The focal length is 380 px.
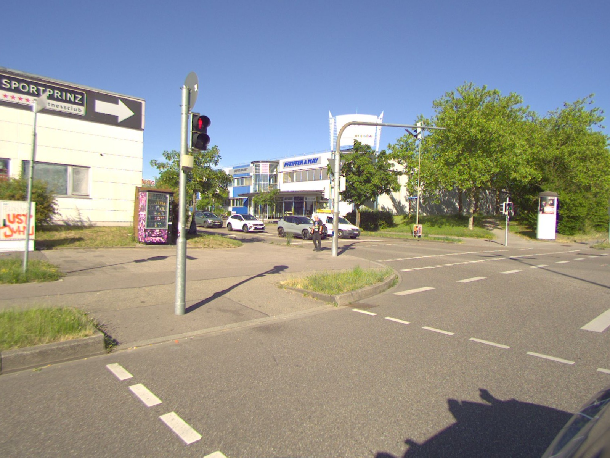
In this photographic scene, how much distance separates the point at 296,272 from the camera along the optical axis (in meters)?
10.1

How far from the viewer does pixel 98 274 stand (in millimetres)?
8197

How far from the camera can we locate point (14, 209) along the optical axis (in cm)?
1045

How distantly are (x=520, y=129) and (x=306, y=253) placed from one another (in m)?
42.1

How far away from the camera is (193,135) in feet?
19.3

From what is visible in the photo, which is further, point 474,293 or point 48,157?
point 48,157

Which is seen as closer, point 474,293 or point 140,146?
point 474,293

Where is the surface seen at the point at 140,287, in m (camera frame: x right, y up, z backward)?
(-3.26, -1.12, -7.32)

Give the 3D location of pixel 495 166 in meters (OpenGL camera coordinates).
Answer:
(17.16, 5.45, -35.20)

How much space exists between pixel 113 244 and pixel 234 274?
6126mm

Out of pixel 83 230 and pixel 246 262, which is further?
pixel 83 230

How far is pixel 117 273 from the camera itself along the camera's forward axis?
849cm

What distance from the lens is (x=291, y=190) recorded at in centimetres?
5711

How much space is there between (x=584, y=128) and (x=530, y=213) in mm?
9254

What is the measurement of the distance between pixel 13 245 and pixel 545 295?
13.8 meters

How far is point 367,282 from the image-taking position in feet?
28.2

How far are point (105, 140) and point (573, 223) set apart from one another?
41528 millimetres

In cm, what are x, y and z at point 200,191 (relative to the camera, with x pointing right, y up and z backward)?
(-510, 177, -1812)

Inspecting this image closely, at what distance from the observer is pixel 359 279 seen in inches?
350

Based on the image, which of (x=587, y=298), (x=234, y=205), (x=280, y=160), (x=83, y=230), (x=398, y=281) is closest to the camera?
(x=587, y=298)

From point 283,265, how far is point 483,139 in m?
36.4

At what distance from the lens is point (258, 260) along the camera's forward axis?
40.6 feet

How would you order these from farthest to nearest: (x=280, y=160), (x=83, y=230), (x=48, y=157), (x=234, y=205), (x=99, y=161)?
(x=234, y=205), (x=280, y=160), (x=99, y=161), (x=48, y=157), (x=83, y=230)
